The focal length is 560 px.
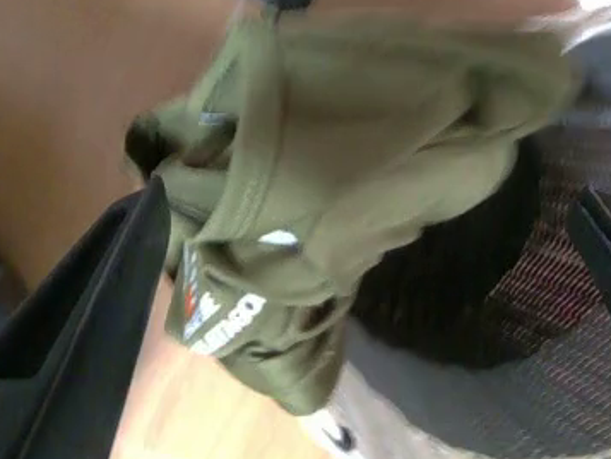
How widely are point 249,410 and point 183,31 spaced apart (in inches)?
18.23

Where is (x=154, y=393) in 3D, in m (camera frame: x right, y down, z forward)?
(-0.182, 0.199, 0.686)

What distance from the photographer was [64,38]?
565mm

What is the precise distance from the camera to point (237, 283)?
7.76 inches

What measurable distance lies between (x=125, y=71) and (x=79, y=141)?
0.088 metres

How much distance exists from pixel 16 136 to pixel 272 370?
48.7 centimetres

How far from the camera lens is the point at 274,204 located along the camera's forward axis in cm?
18.6

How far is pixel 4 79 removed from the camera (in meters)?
0.565

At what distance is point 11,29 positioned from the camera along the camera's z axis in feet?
1.815

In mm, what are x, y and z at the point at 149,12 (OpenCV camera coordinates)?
(-158, -221, 575)

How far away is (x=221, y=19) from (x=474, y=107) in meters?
0.468

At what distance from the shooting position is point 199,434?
0.715 m

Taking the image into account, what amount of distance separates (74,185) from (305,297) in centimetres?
48.0

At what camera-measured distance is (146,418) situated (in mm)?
687

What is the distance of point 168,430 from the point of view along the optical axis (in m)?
0.696

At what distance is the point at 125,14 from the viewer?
0.571 meters

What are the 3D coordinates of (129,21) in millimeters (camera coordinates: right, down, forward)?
(-179, -212, 573)
